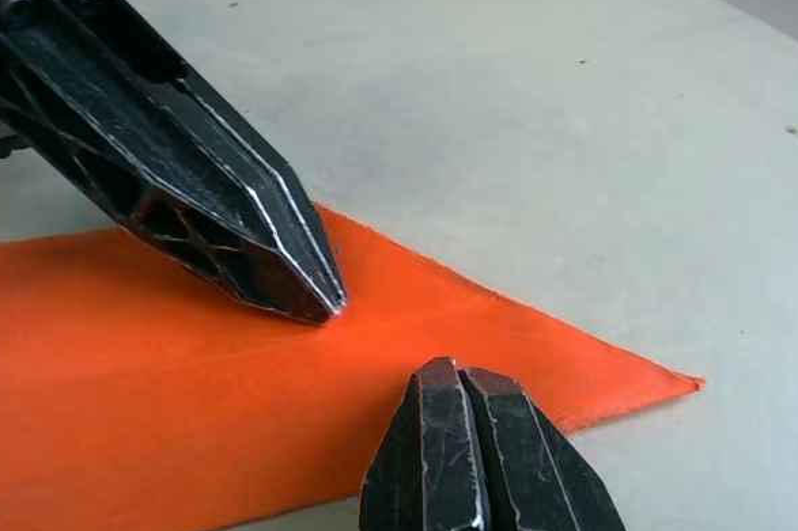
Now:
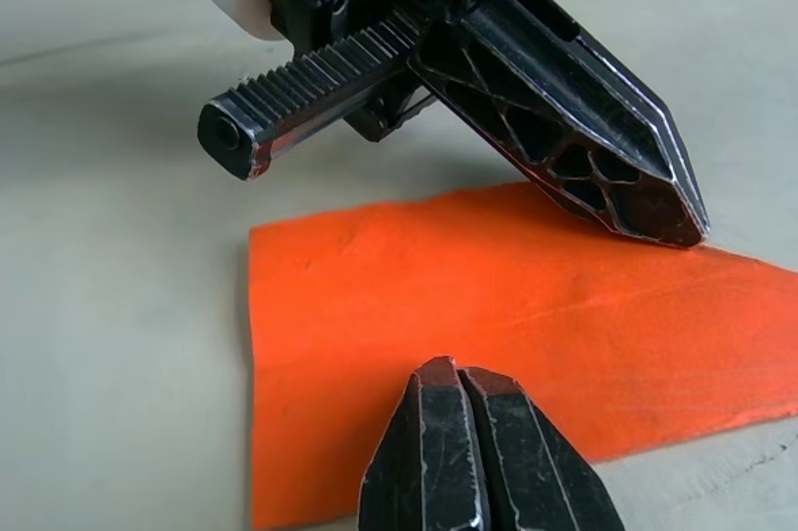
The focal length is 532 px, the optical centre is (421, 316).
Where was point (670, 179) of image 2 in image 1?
moved
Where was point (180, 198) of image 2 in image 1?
out of view
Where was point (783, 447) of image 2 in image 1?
hidden
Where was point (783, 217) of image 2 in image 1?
[515, 246]
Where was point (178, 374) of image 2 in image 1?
out of view
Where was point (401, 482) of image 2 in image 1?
on the gripper
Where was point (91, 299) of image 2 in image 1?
out of view
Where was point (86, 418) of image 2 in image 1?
out of view
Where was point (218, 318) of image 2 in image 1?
out of view
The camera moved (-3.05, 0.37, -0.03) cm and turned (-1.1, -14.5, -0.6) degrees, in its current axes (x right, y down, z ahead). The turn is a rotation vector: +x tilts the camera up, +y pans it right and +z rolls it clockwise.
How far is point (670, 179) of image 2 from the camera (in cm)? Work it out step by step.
Same point in image 1: it moved, so can't triangulate
Depth ≈ 11.3 cm
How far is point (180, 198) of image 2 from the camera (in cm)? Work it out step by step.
Same point in image 1: out of view, so can't triangulate
Depth ≈ 14.5 cm
